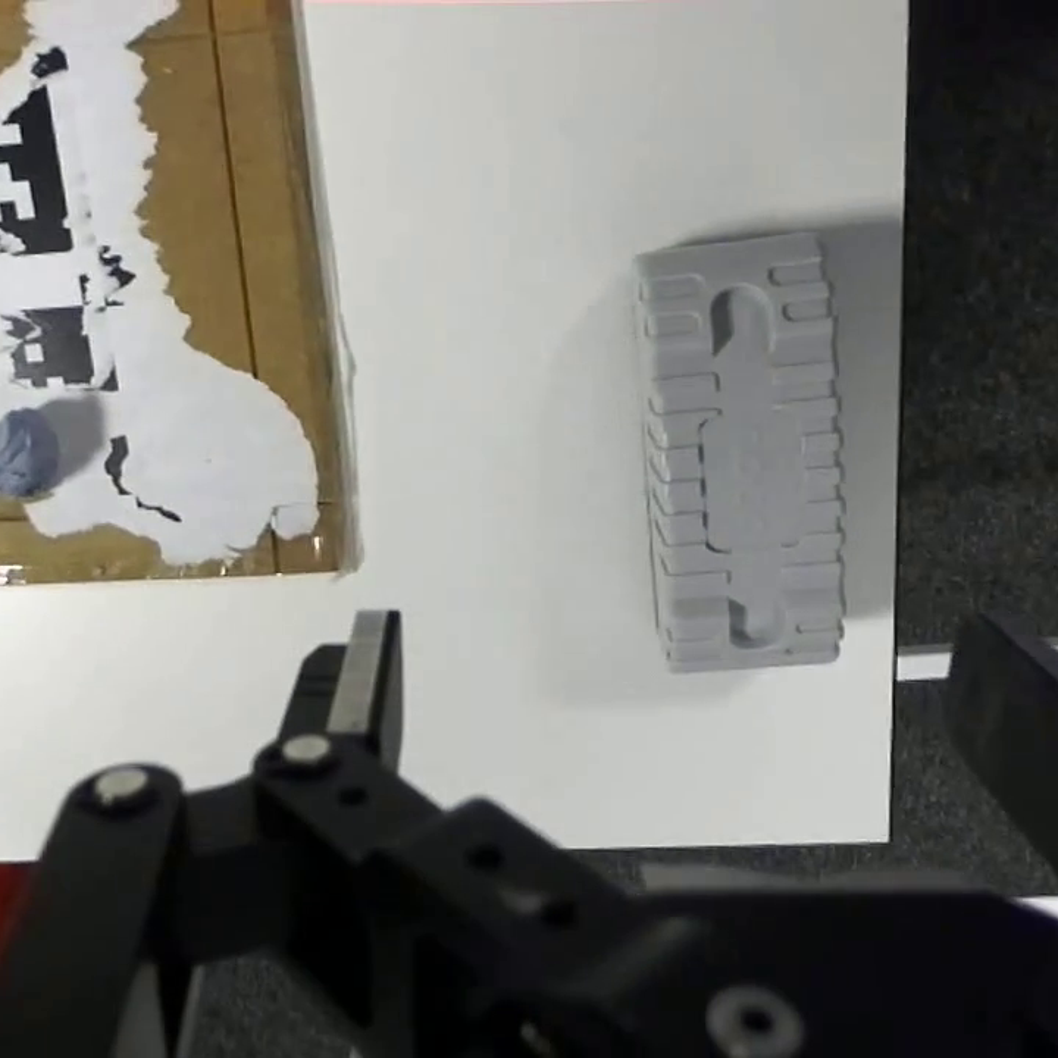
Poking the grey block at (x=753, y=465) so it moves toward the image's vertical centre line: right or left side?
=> right
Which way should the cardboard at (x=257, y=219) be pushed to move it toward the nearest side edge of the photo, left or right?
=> left
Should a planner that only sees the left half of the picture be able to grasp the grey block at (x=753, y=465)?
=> no
